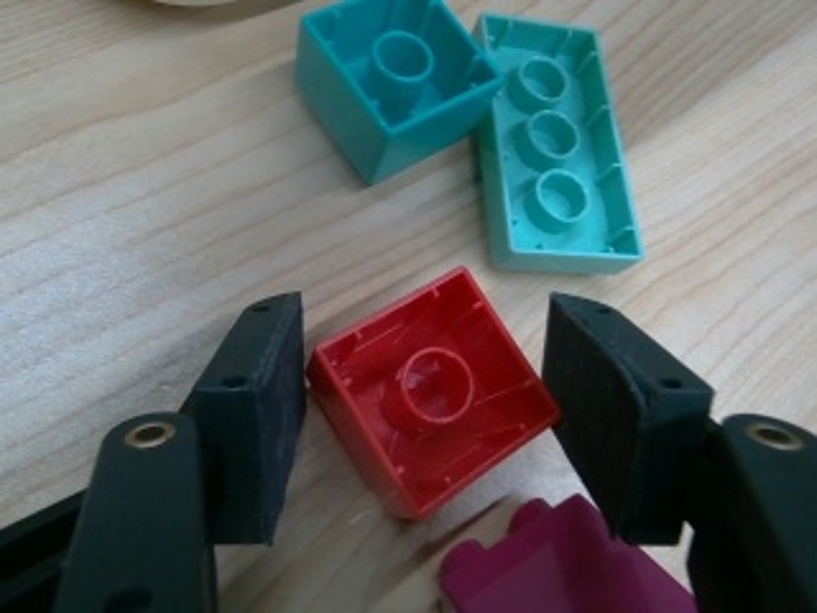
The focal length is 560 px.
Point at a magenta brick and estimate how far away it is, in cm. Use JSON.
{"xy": [557, 568], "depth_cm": 9.1}
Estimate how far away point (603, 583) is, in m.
0.087
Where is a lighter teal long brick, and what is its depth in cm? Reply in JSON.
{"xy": [557, 154], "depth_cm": 13.3}
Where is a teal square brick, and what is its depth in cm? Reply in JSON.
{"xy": [391, 83], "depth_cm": 11.2}
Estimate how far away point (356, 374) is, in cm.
9.4
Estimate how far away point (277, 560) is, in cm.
9.9
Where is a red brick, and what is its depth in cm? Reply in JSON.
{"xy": [430, 409], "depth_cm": 9.2}
